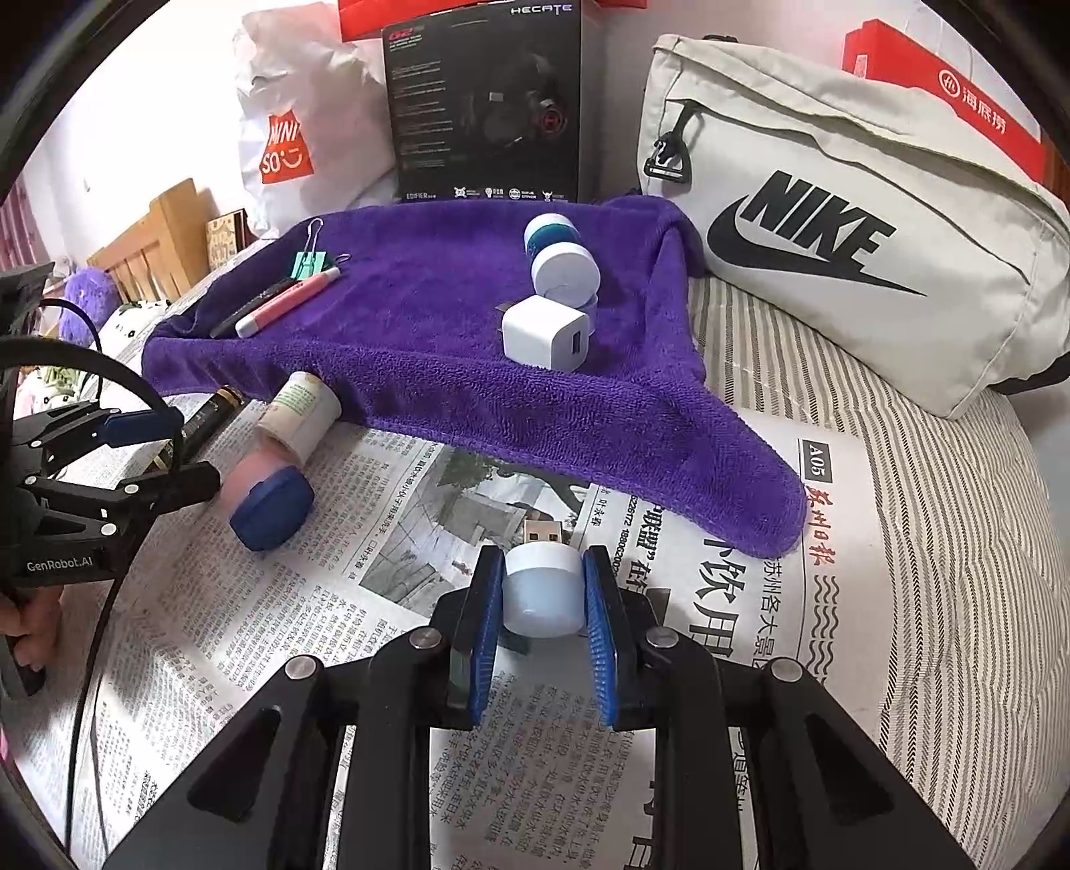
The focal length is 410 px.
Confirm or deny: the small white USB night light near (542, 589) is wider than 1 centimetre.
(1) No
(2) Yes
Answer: (2) Yes
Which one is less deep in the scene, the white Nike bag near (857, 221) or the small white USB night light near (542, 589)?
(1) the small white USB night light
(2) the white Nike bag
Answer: (1) the small white USB night light
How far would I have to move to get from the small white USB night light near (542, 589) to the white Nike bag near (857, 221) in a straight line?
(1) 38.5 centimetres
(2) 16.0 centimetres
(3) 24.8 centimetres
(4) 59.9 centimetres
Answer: (3) 24.8 centimetres
